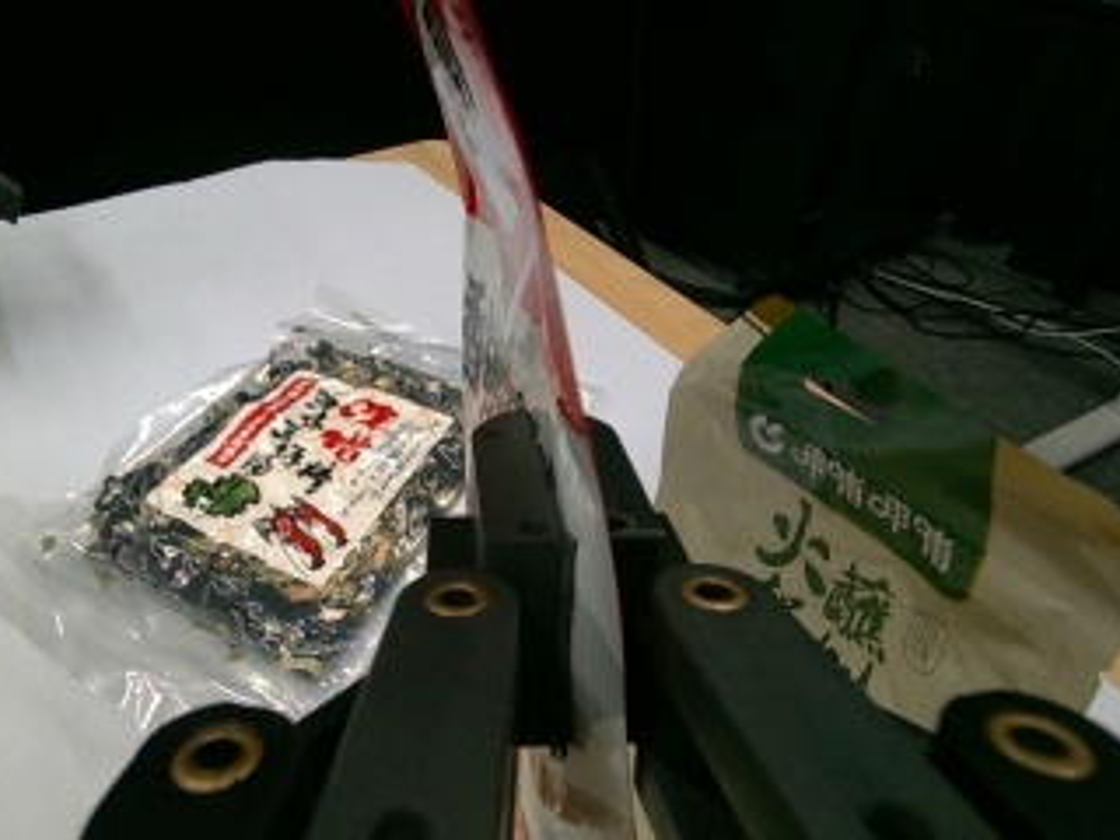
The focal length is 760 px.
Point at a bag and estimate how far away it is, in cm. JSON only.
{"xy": [953, 565], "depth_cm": 15.9}
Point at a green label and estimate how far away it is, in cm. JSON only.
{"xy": [852, 428], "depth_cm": 17.6}
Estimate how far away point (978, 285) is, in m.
1.802
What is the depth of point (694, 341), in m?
0.488
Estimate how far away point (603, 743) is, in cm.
7.4
